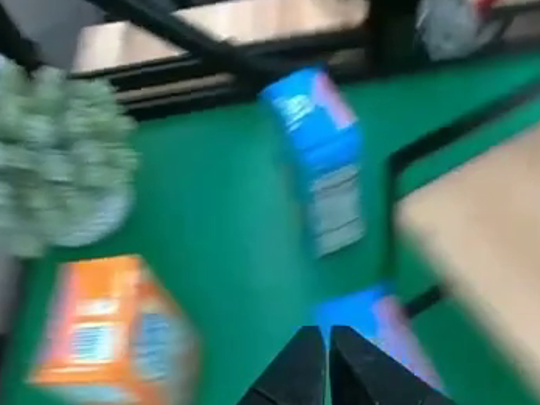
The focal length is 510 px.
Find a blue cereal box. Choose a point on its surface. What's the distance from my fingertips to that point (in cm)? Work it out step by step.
Where the fingertips would meet: at (337, 354), depth ~ 10.9 cm
Blue cereal box: at (323, 137), depth ~ 31.7 cm
Forward = object depth - fingertip depth = 31.7 - 10.9 = 20.8 cm
Right of the fingertips ~ 1.1 cm
Down from the fingertips ~ -10.0 cm
Straight-line distance = sqrt(forward**2 + right**2 + down**2) = sqrt(20.8**2 + 1.1**2 + (-10.0)**2) = 23.1 cm
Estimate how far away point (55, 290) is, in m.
0.442
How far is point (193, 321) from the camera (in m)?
0.406
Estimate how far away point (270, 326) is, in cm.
39.3
